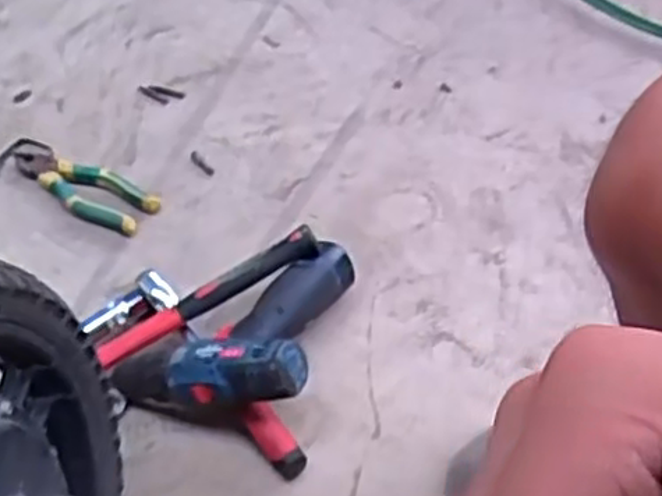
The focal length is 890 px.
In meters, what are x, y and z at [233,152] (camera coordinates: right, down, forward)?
(-0.106, -0.104, 0.971)

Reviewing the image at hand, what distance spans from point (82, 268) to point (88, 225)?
0.174ft

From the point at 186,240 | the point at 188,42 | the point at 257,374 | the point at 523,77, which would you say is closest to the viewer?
the point at 257,374

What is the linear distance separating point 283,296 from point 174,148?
29.9 cm

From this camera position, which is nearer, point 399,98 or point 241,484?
point 241,484

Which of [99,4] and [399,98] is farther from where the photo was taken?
[99,4]

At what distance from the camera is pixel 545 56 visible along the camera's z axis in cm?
102.5

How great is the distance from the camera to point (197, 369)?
27.78 inches

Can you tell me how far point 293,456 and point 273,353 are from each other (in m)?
0.091

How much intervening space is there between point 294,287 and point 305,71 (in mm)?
373

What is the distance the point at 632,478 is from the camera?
13.4 centimetres

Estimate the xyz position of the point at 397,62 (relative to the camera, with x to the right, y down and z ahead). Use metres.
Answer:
(0.078, -0.218, 1.049)

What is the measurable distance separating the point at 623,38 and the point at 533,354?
45.3 cm

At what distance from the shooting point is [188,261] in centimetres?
87.6

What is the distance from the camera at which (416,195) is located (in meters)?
0.903

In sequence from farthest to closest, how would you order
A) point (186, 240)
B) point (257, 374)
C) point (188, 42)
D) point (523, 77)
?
point (188, 42) → point (523, 77) → point (186, 240) → point (257, 374)

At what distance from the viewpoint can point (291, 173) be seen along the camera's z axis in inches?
36.94

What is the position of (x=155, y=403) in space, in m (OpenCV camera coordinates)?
(-0.153, 0.135, 0.772)

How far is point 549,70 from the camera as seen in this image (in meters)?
1.006

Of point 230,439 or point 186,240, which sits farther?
point 186,240

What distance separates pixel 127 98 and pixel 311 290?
41.1cm

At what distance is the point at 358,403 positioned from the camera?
76.5 cm

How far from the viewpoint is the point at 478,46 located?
1.041 metres
